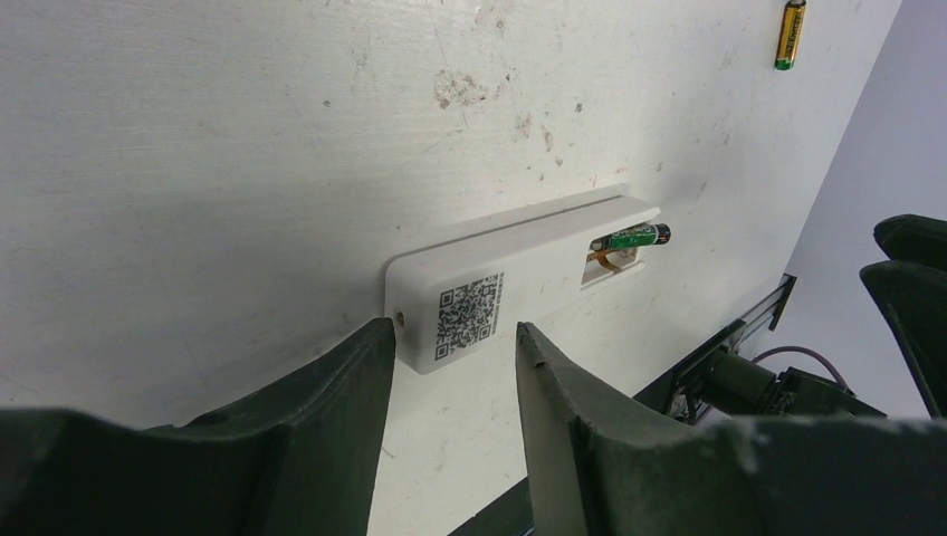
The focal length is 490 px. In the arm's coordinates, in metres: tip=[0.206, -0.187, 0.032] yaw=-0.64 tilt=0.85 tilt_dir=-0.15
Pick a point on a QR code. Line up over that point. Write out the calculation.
QR code: at (468, 309)
Going straight down, the gripper lands at: (443, 322)
Error right in the picture ≈ 0.010 m
Error up in the picture ≈ 0.000 m
Picture right, in the arm's axes = (cos(yaw), sin(yaw)) = (cos(-0.64), sin(-0.64)) = (0.802, -0.597)
Picture up, in the arm's axes = (-sin(yaw), cos(yaw)) = (0.597, 0.802)
Move = error right · picture right + error up · picture up = 0.010 · (0.802, -0.597) + 0.000 · (0.597, 0.802) = (0.008, -0.006) m
Goal = tip + move = (0.206, -0.187) + (0.008, -0.006) = (0.214, -0.193) m
Length of the move = √(0.008² + (-0.006)²) = 0.010 m
Lined up before moving (within 0.02 m)? 0.010 < 0.02, so yes
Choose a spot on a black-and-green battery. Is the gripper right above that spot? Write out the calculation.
Black-and-green battery: at (649, 233)
Going straight down, the gripper lands at: (443, 322)
Error right in the picture ≈ 0.121 m
Error up in the picture ≈ -0.007 m, after correcting for the viewing angle (in raw pixels, the point is above the landing spot)
Picture right, in the arm's axes = (cos(yaw), sin(yaw)) = (cos(-0.64), sin(-0.64)) = (0.802, -0.597)
Picture up, in the arm's axes = (-sin(yaw), cos(yaw)) = (0.597, 0.802)
Move = error right · picture right + error up · picture up = 0.121 · (0.802, -0.597) + (-0.007) · (0.597, 0.802) = (0.093, -0.078) m
Goal = tip + move = (0.206, -0.187) + (0.093, -0.078) = (0.299, -0.265) m
Length of the move = √(0.093² + (-0.078)²) = 0.121 m
Lined up (within 0.02 m)? 0.121 ≥ 0.02, so no
